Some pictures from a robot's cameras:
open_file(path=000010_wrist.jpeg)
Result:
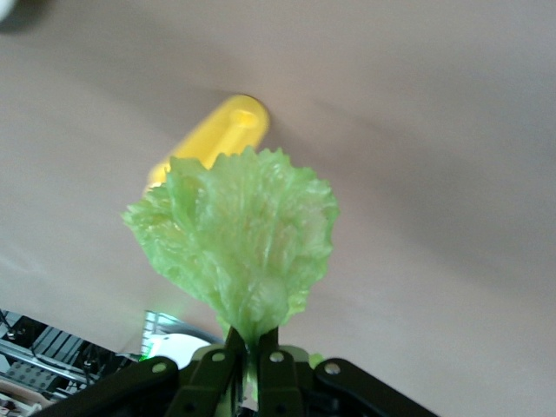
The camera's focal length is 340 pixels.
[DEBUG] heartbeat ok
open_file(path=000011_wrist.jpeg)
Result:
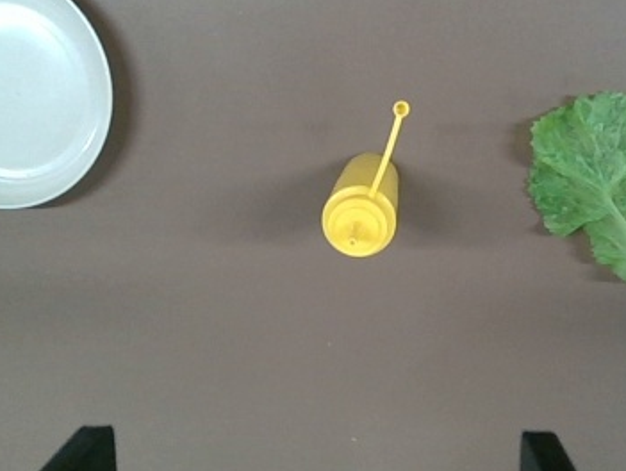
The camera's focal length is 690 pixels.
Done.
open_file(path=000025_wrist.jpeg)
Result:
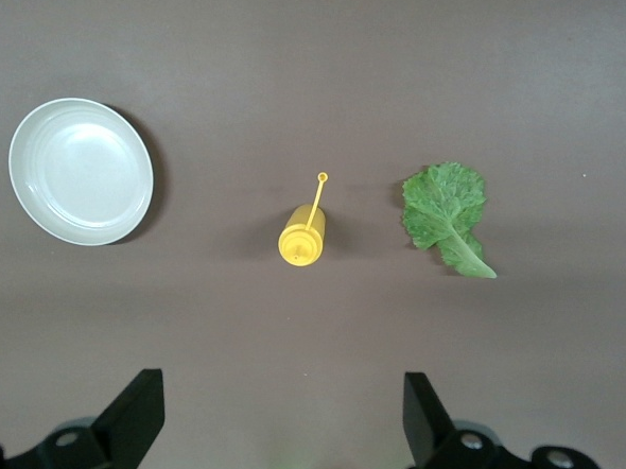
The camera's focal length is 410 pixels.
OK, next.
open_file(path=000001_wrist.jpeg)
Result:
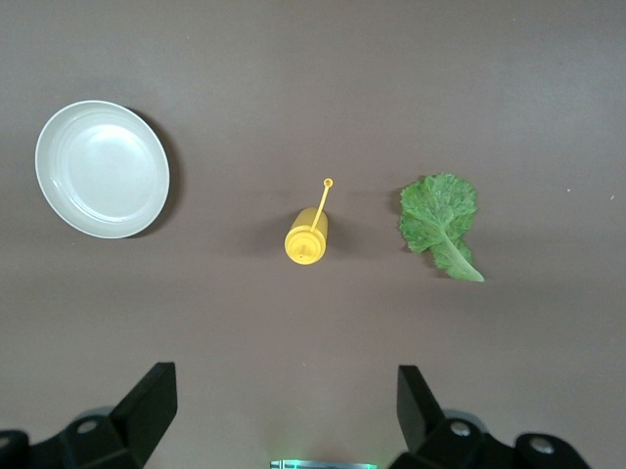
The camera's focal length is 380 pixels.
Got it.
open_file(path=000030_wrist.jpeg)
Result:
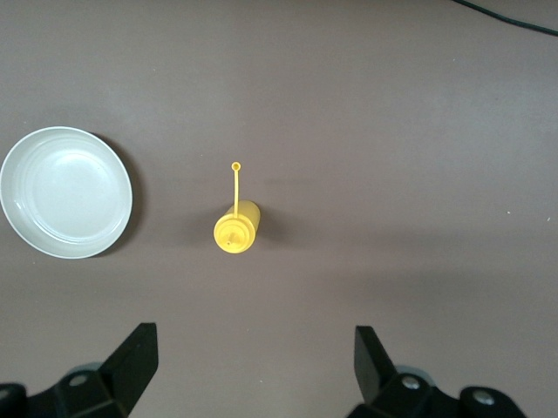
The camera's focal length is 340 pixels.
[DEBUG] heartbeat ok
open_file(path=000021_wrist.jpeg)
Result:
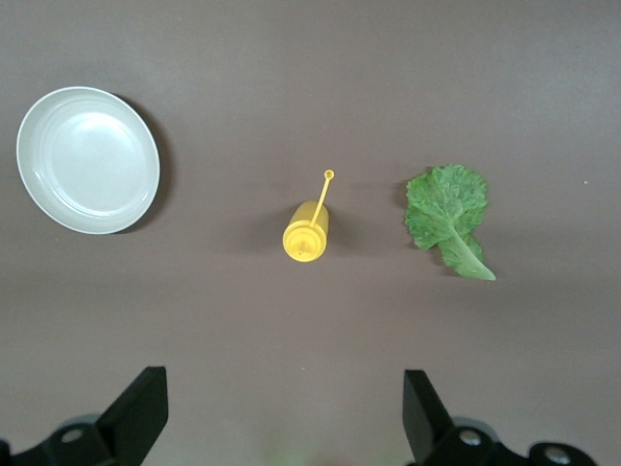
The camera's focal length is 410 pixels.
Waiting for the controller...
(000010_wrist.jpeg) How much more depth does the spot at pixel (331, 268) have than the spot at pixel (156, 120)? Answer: 7.4 cm.
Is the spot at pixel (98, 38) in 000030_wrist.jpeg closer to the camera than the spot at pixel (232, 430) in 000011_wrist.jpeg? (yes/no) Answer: Yes.
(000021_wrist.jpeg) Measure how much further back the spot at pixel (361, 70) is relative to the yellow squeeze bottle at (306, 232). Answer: 9.8 cm.
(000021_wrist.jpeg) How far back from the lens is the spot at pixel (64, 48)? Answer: 53.8 cm.
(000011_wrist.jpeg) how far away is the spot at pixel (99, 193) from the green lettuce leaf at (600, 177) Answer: 41.7 cm.
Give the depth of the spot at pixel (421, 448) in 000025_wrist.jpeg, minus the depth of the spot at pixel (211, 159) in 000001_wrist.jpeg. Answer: -43.5 cm.
